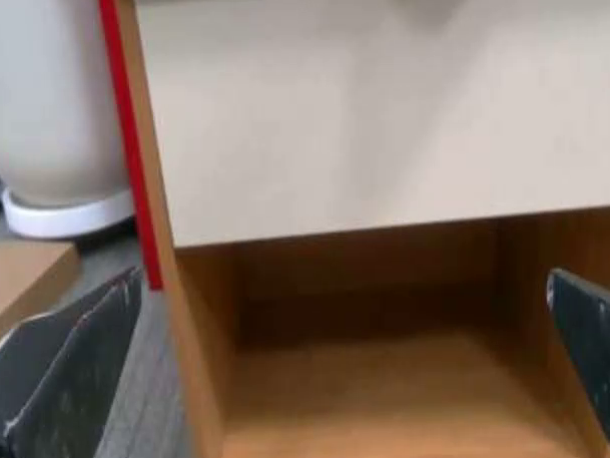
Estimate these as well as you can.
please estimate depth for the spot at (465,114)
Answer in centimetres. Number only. 34.8
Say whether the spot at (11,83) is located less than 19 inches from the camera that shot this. No
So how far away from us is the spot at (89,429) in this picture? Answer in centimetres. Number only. 9.7
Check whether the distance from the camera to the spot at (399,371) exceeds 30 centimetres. Yes
